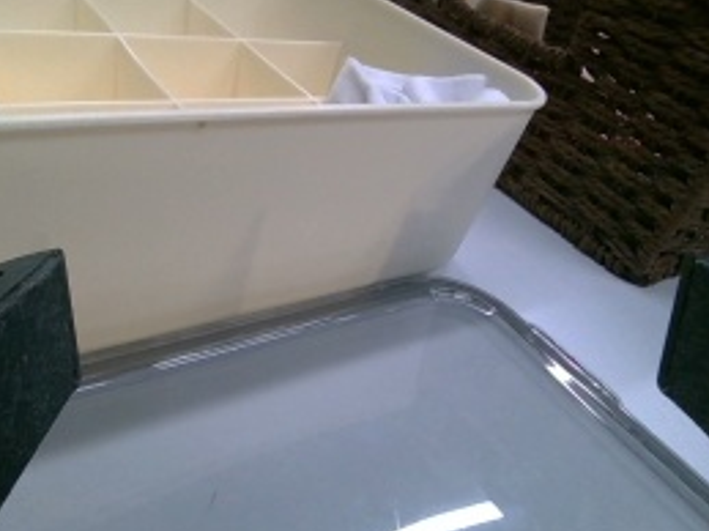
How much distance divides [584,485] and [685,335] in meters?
0.103

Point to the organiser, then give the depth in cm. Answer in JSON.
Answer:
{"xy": [138, 223], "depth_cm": 14.0}

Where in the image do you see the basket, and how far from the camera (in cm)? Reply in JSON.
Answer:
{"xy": [685, 110], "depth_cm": 24.8}

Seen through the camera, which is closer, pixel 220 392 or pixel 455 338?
pixel 220 392

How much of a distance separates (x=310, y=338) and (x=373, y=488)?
0.182 feet

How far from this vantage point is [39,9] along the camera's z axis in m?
0.263

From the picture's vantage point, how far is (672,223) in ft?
0.857

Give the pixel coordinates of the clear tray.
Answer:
(548, 387)

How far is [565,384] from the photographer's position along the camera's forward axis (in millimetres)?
211

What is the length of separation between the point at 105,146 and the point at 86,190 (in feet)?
0.038

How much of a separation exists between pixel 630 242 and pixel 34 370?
26.2 cm

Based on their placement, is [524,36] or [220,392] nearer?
[220,392]

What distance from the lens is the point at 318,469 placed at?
0.509 feet

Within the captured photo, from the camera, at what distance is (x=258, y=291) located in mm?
185

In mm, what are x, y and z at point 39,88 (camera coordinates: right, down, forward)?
(-126, -70, 225)

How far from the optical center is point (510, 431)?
0.610ft

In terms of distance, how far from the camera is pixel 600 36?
27.0cm

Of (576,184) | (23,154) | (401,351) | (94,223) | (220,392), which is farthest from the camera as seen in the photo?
(576,184)

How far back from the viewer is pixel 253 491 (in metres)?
0.144

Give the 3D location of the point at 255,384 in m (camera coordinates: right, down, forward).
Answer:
(-0.029, 0.035, 0.172)
